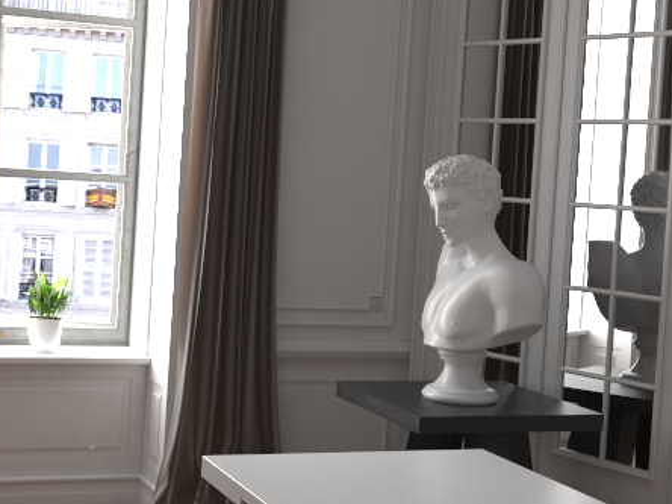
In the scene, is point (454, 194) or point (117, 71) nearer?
point (454, 194)

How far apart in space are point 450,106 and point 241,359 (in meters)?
1.45

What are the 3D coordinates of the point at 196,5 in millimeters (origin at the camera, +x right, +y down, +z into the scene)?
(-597, -1053, 5682)

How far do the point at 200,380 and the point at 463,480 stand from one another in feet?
7.28

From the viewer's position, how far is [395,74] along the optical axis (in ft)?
19.9

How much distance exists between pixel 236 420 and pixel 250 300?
20.1 inches

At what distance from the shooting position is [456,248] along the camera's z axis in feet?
17.0

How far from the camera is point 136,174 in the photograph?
6.34 meters

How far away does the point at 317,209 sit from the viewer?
19.6ft

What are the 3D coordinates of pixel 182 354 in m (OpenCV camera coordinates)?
(-0.65, 0.44, 5.68)

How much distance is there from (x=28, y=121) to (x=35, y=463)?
358 centimetres

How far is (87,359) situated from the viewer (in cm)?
593

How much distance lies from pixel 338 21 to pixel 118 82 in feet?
11.3

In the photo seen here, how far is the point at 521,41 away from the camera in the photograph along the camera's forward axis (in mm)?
5593

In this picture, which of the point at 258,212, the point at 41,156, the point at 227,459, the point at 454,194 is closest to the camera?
the point at 227,459

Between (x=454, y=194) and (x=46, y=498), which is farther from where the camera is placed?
(x=46, y=498)

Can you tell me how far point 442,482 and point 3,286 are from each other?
232 inches

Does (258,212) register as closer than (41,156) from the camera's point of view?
Yes

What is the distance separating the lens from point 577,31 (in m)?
5.37

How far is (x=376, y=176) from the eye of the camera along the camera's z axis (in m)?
6.08

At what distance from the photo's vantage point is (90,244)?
29.9 feet

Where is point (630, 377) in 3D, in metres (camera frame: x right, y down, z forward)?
(1.13, 0.48, 5.14)

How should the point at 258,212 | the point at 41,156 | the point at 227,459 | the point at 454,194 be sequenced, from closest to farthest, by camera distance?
1. the point at 227,459
2. the point at 454,194
3. the point at 258,212
4. the point at 41,156
